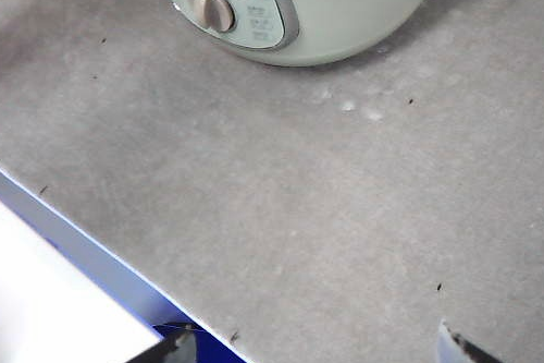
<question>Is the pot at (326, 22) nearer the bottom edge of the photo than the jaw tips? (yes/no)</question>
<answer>no</answer>
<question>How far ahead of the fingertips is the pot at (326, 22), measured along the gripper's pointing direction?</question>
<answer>28.9 centimeters</answer>
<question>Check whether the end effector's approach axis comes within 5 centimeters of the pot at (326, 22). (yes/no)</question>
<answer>no</answer>
